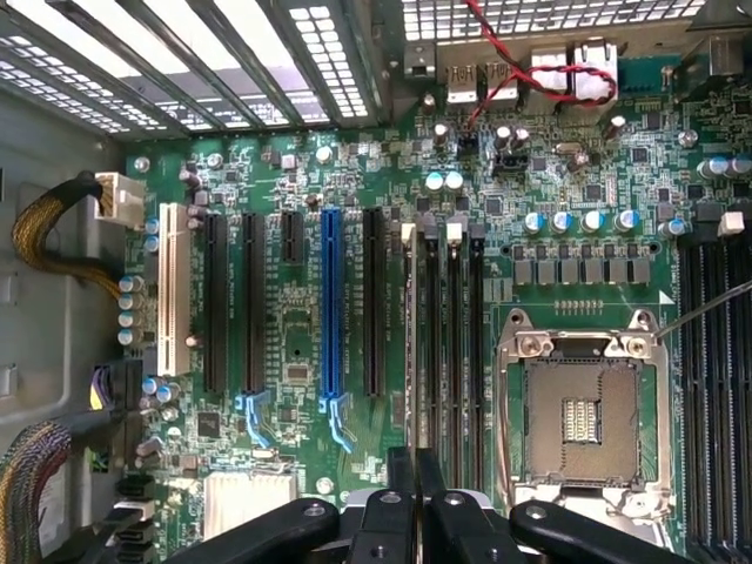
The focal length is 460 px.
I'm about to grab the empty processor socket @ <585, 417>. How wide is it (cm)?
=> 4.8 cm.
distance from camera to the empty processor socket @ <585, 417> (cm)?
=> 21.3 cm.
